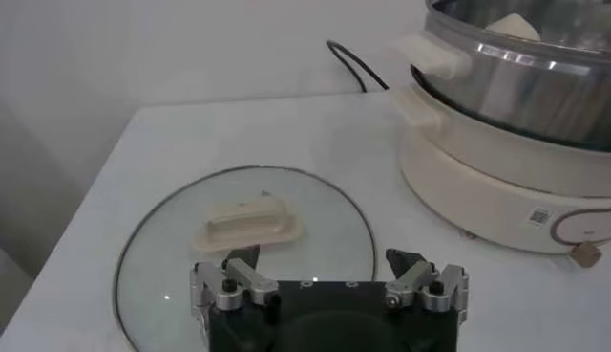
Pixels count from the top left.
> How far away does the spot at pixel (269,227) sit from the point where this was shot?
13.4 inches
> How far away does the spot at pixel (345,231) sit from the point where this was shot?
15.1 inches
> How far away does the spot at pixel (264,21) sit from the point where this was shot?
21.6 inches
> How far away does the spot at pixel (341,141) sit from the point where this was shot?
21.1 inches
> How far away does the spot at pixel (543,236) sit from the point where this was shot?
13.3 inches
